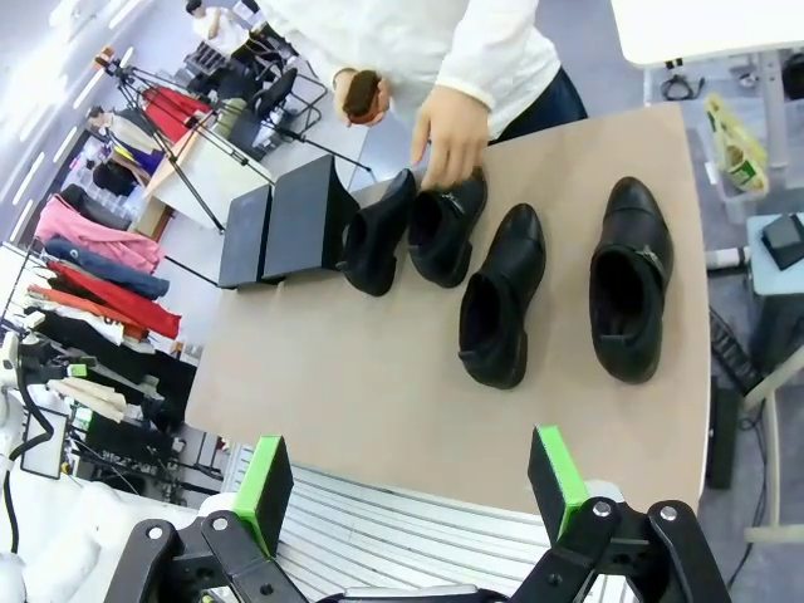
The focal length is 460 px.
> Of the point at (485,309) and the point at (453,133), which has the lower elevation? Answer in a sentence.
It's the point at (485,309).
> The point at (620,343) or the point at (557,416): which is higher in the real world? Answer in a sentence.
The point at (620,343) is higher.
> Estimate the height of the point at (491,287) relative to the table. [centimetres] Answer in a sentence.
It's 8.4 centimetres up.
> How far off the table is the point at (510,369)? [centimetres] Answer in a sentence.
Its height is 4.4 centimetres.
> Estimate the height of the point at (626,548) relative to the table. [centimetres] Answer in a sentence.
Its height is 40.5 centimetres.
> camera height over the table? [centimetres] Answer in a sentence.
The camera is at 51.9 centimetres.
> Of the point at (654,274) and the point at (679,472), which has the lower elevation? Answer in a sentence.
The point at (679,472) is lower.
